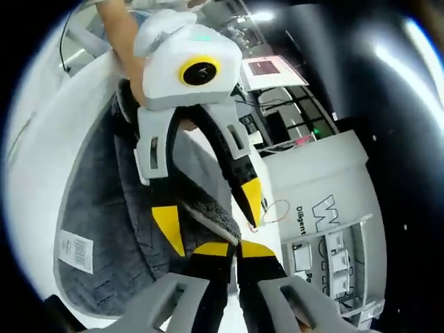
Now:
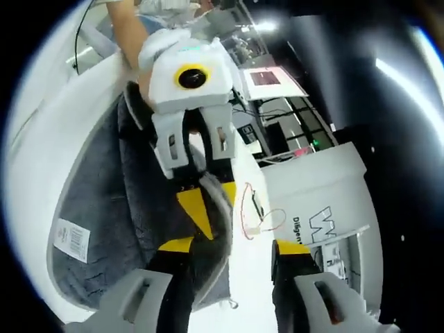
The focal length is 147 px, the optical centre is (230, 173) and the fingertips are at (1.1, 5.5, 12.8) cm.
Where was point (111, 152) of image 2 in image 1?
[107, 156]
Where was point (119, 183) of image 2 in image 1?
[117, 187]
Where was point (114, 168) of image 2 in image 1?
[111, 171]
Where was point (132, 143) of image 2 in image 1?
[129, 144]
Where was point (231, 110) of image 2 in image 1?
[232, 102]
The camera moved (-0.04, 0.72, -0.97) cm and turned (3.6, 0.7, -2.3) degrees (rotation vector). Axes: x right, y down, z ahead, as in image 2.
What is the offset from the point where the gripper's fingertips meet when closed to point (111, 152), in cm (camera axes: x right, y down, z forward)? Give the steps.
In image 1: (107, 156)
Lens distortion: too large to triangulate
Depth ≈ 13.9 cm
Right of the camera ≈ -15.1 cm
Down from the camera ≈ -2.6 cm
Offset = (right, down, depth) - fingertips = (-15.1, -2.6, 13.9) - (1.1, 5.5, 12.8) = (-16.2, -8.1, 1.1) cm
Between the fingers? no
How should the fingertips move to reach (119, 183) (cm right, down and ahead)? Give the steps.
In image 1: (117, 187)
Lens distortion: too large to triangulate
Depth ≈ 14.3 cm
Right of the camera ≈ -13.7 cm
Down from the camera ≈ 1.3 cm
Offset = (right, down, depth) - fingertips = (-13.7, 1.3, 14.3) - (1.1, 5.5, 12.8) = (-14.8, -4.2, 1.5) cm
Between the fingers? no
